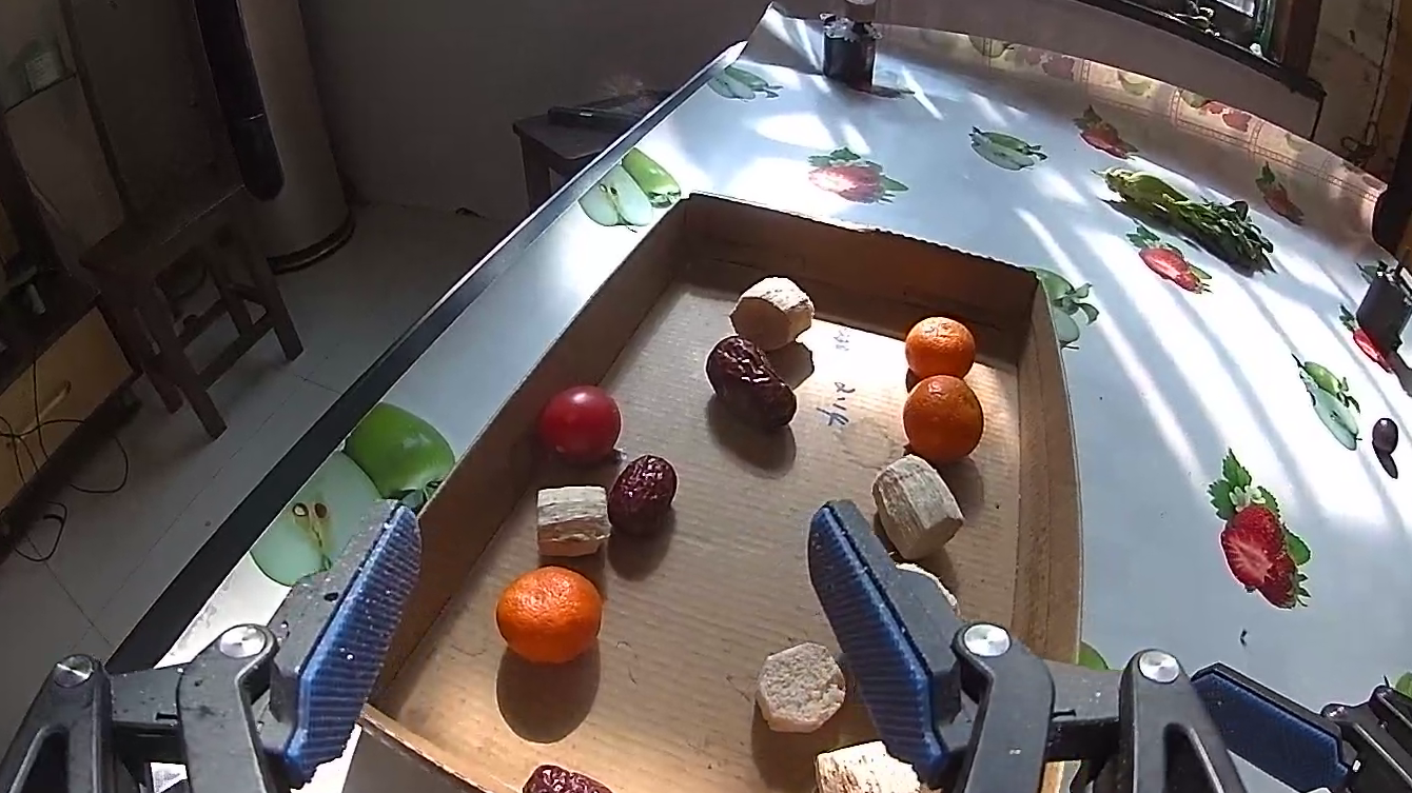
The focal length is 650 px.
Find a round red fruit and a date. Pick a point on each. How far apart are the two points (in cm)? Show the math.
Round red fruit: at (579, 421), depth ~ 24.1 cm
Date: at (743, 378), depth ~ 25.4 cm
Offset across the image ~ 6.6 cm
Depth offset = 25.4 - 24.1 = 1.3 cm
Total distance = sqrt(offset across the image**2 + depth offset**2) = sqrt(6.6**2 + 1.3**2) = 6.7 cm
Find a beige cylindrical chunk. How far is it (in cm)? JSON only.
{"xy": [919, 511], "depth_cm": 19.7}
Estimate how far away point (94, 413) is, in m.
1.174
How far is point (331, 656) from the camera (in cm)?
7.3
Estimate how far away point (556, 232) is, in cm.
34.7
